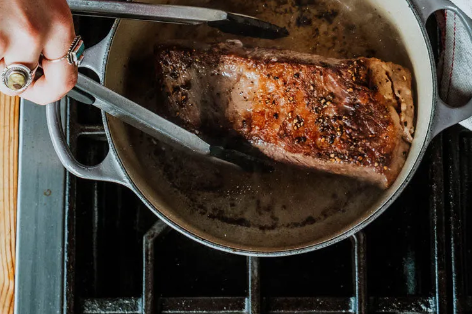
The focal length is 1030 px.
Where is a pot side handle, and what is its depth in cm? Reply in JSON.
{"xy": [61, 137], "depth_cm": 76.3}
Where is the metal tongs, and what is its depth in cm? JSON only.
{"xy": [111, 100], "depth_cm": 76.5}
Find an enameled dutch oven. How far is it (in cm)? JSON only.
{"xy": [284, 189], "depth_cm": 86.7}
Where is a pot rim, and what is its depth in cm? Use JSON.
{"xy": [395, 185], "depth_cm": 80.2}
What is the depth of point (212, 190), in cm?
86.1
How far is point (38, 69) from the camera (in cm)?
72.4
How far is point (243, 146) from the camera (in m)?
0.871
